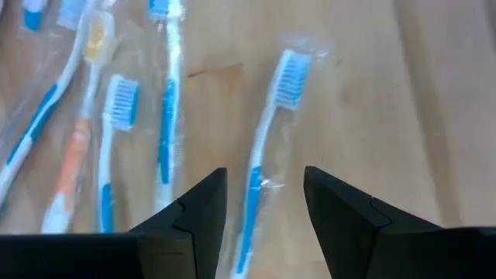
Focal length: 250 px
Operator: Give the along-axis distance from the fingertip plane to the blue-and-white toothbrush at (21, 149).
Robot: 5 centimeters.
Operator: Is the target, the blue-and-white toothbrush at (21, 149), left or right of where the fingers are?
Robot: Left.
